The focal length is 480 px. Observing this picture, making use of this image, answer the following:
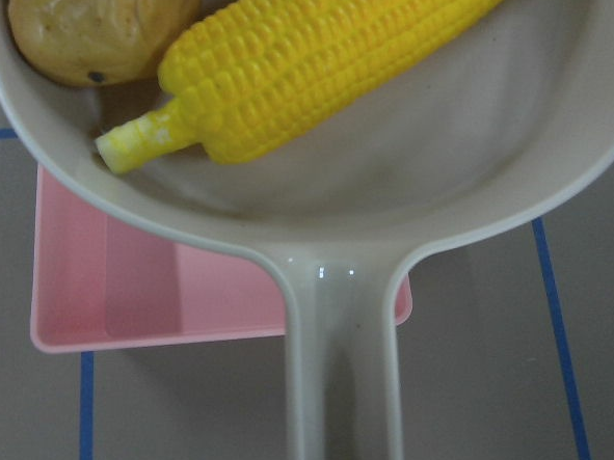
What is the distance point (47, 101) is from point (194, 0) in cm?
5.9

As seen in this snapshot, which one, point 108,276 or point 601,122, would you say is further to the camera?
point 108,276

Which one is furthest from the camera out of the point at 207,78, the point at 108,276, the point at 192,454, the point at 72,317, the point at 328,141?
the point at 108,276

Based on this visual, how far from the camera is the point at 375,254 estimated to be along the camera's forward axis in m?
0.136

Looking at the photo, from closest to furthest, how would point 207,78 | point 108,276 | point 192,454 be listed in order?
1. point 207,78
2. point 192,454
3. point 108,276

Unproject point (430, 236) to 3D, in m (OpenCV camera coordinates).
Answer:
(0.036, 0.002, 0.139)

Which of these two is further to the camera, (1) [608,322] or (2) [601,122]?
(1) [608,322]

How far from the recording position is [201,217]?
15.7cm

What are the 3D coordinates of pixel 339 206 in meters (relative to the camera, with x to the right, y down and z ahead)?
(0.012, -0.009, 0.181)

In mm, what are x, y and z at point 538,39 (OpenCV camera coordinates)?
(91, -75, 191)

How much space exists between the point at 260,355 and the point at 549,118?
0.969ft

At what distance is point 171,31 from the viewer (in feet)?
0.522

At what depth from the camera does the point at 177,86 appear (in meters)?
0.151

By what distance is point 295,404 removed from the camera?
0.407 ft

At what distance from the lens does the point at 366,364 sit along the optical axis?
12.9 cm

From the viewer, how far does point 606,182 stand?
0.459 meters

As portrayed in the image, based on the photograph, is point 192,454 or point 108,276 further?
point 108,276

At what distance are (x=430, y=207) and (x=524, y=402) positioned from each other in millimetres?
305

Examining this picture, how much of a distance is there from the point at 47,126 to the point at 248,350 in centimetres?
28.6

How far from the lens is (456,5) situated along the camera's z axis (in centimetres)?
16.7

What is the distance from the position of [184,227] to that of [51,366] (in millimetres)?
327

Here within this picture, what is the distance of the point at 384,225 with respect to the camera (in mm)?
171

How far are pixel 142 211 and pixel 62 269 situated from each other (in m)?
0.240
